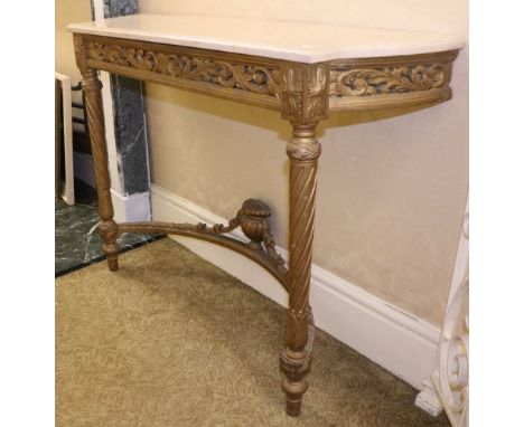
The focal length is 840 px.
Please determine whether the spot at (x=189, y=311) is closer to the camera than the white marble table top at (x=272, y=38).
No
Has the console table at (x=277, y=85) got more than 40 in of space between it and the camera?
Yes
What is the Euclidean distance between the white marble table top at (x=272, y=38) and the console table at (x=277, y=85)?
20.1 cm or so.
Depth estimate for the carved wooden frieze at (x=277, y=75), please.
It's roughly 223.0 cm from the lens.
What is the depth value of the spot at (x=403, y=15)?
Roughly 249.2 cm from the viewpoint.
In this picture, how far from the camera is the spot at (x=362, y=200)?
283.0 cm from the camera.
